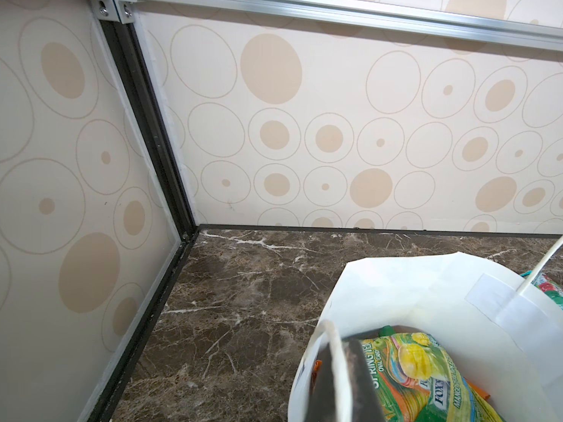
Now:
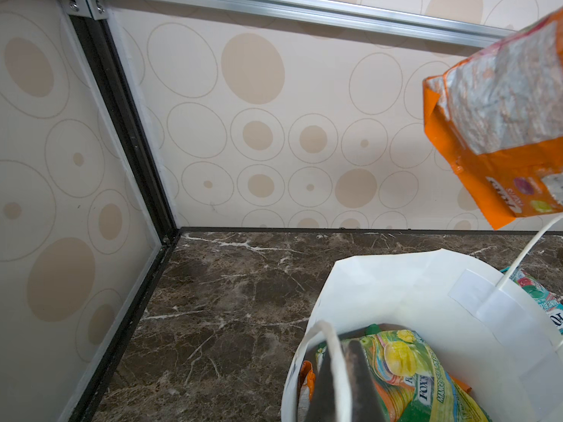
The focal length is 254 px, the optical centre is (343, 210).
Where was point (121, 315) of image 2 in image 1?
[143, 308]
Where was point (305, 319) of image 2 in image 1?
[317, 319]
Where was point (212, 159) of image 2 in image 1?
[230, 158]
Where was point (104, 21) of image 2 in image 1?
[131, 25]
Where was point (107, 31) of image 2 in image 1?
[134, 35]
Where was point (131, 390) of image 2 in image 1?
[152, 381]
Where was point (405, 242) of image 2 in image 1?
[420, 243]
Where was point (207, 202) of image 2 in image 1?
[225, 200]
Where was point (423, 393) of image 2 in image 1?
[439, 397]
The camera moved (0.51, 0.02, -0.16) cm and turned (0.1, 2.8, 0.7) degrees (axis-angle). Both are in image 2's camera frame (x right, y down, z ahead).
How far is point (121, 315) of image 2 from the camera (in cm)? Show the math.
Match in image 1: (143, 308)
Lens distortion: small, but non-square pixels can throw off triangulation
Depth ≈ 45.9 cm
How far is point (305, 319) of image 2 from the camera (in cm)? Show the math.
Match in image 1: (317, 319)
Lens distortion: small, but non-square pixels can throw off triangulation
Depth ≈ 45.6 cm
